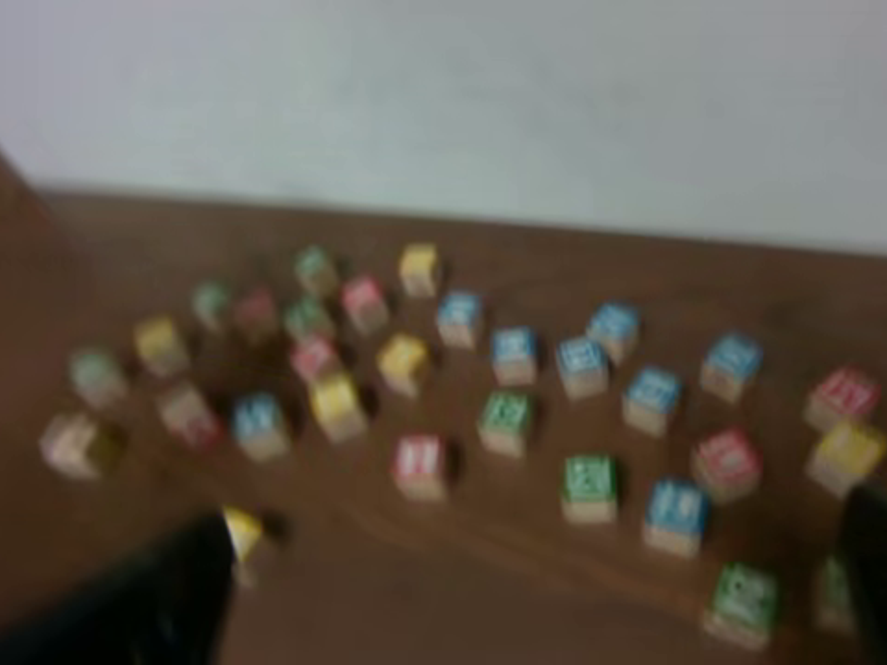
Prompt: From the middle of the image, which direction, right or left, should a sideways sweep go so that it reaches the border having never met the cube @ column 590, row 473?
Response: left

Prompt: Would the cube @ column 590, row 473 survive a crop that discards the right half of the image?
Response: no

